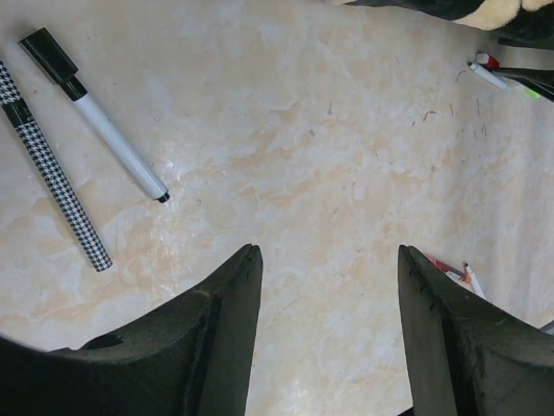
Query: I'd like the distance from the camera to the black-capped pen at pixel column 95, row 115. (in inches)
Result: Its depth is about 9 inches.
Query: I'd like the distance from the camera to the checked pen at pixel column 36, row 147. (in inches)
Result: Its depth is about 9 inches.
Query: I'd like the distance from the camera to the point at column 355, row 410. (in inches)
Result: Its depth is about 17 inches.
